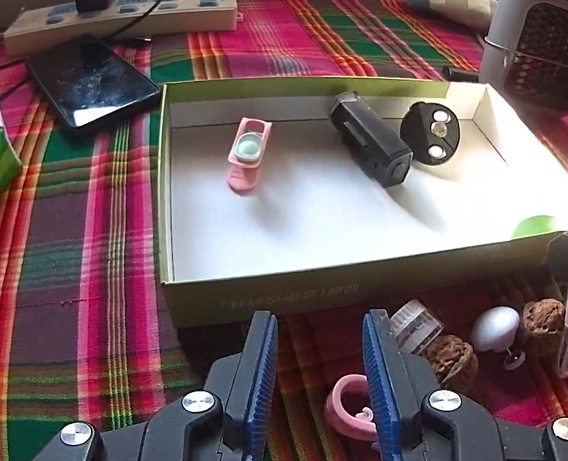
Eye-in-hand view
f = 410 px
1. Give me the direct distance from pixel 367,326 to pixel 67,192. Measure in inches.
Straight line: 8 inches.
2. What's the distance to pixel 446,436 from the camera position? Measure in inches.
3 inches or so.
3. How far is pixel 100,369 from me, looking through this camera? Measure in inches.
Depth: 6 inches.
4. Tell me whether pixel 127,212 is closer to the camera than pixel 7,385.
No.
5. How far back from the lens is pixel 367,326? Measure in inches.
The depth is 4 inches.
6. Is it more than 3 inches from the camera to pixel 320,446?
Yes.
